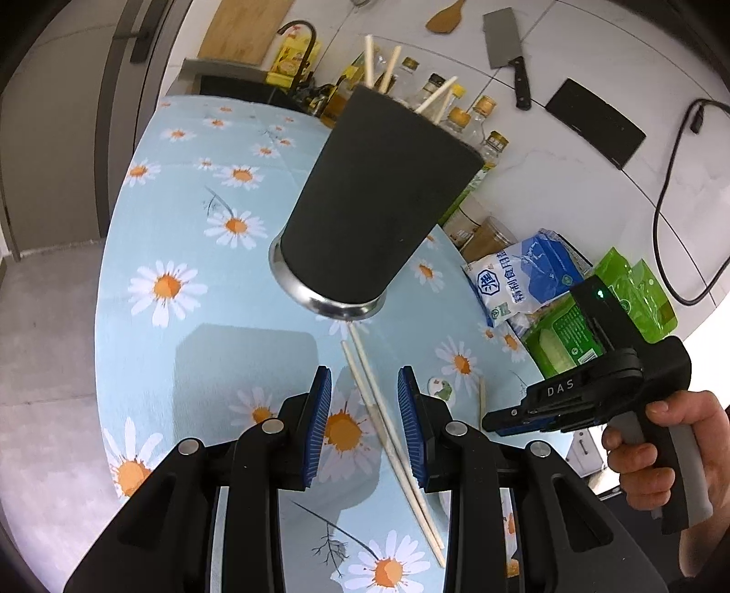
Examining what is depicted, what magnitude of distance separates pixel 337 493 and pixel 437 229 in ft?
1.388

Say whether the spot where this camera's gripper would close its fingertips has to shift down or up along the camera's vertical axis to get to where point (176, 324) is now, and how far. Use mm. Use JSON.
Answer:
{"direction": "up", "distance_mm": 22}

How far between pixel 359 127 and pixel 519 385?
32.7cm

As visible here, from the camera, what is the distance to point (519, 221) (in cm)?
41.8

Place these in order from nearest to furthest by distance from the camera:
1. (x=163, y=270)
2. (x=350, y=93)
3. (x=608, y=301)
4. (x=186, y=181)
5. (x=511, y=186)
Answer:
(x=608, y=301)
(x=163, y=270)
(x=186, y=181)
(x=511, y=186)
(x=350, y=93)

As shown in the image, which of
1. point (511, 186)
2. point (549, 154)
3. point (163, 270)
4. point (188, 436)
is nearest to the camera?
point (188, 436)

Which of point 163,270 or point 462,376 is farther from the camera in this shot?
point 462,376

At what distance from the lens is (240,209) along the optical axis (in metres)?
0.257

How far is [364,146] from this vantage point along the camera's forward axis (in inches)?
5.80

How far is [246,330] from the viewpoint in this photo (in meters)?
0.183

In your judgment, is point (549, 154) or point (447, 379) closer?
point (447, 379)

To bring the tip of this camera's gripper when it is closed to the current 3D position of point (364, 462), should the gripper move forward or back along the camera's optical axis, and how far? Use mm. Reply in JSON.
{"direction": "forward", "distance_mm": 33}

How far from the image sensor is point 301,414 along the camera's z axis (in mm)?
86

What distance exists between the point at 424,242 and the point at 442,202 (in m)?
0.236

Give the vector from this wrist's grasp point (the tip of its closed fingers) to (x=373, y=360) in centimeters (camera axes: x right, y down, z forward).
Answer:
(0.6, 1.0, 9.3)

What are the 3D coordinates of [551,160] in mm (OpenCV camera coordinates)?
(308, -240, 349)

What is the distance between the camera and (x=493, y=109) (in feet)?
1.323

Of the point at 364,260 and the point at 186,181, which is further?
the point at 186,181

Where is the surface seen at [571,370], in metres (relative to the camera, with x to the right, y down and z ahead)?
(0.133, 0.042, 0.144)

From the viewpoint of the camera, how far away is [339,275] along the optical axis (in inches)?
8.28

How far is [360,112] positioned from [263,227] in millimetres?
158

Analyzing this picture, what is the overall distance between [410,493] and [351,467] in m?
0.048

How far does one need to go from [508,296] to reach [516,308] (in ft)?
0.067

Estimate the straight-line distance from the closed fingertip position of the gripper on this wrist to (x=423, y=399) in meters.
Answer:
0.040

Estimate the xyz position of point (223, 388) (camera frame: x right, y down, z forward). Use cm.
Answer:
(-8.7, 5.1, 15.0)

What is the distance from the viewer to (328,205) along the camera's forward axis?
0.179 metres

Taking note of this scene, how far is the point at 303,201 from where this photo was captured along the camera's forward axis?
19.7 centimetres
